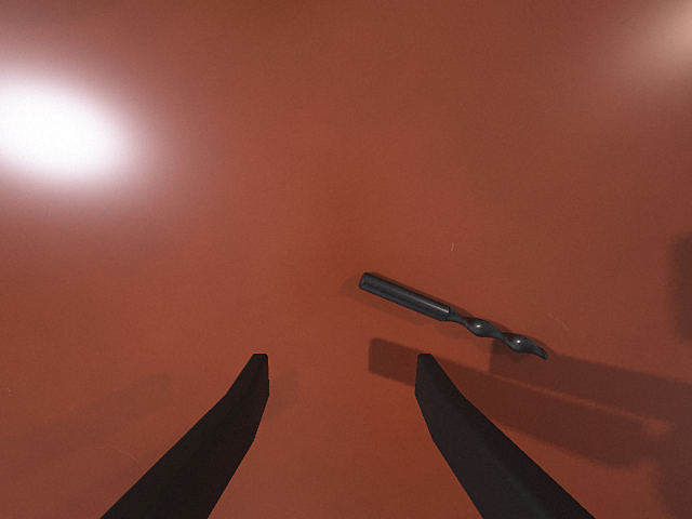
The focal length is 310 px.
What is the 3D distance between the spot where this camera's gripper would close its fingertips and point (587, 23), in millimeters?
156

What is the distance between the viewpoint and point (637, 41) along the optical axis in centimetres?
11.6

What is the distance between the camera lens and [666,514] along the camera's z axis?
0.519 ft

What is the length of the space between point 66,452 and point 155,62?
18.3cm

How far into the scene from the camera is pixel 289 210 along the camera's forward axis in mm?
127

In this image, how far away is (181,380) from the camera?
14.2 centimetres

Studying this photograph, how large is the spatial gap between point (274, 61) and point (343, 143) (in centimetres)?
3.9

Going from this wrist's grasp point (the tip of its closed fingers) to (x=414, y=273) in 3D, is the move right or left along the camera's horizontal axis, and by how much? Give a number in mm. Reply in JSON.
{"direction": "right", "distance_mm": 31}

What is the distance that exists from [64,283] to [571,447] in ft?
0.81

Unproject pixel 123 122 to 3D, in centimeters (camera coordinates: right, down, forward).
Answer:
(-8.7, -5.4, 12.0)

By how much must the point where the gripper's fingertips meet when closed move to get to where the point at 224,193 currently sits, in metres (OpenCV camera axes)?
(-0.049, -0.066, 0.024)

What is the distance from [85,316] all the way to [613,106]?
236 mm

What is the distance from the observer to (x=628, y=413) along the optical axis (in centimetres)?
14.7

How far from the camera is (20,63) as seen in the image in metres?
0.12

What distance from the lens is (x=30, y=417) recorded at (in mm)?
146

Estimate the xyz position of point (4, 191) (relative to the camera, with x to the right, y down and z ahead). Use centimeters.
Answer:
(-13.9, -2.8, 12.5)

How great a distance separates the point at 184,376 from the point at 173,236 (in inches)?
2.57

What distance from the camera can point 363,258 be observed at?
131 millimetres

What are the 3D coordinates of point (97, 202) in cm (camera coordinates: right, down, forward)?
(-10.2, -2.3, 12.6)

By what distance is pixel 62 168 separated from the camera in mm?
124

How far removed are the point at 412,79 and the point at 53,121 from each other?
14.1 cm
